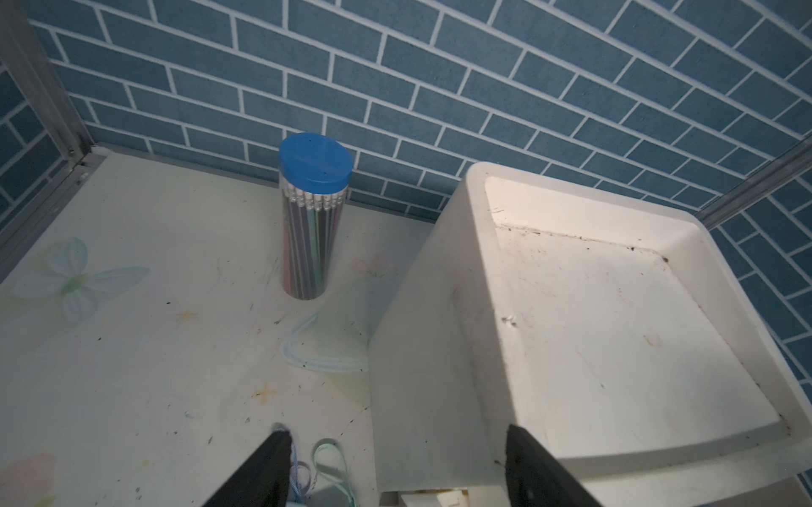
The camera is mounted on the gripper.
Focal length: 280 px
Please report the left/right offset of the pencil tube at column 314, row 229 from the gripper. Left 8.8 cm.
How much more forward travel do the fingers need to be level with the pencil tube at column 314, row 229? About 22.4 cm.
